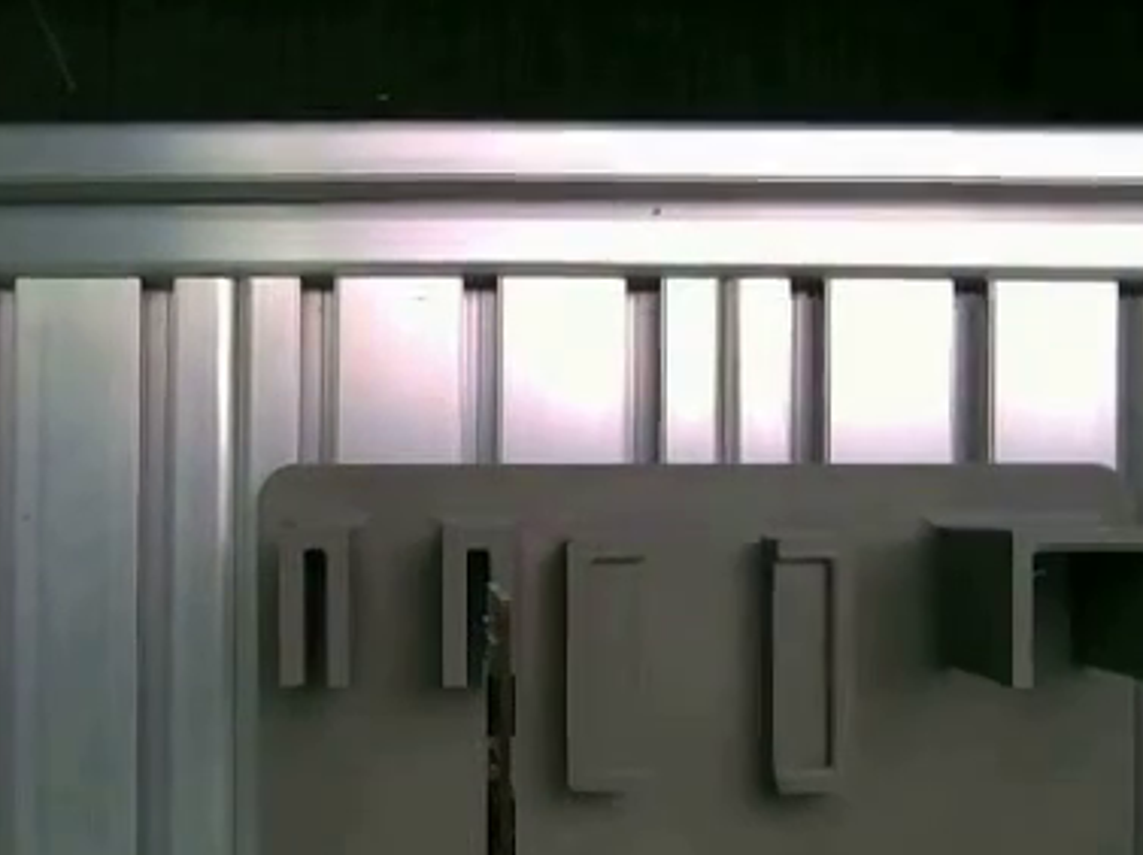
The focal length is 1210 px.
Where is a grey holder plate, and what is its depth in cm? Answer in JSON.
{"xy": [832, 804], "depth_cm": 28.2}
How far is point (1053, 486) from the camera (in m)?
0.282
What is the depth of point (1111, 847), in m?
0.281
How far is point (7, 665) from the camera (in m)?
0.293
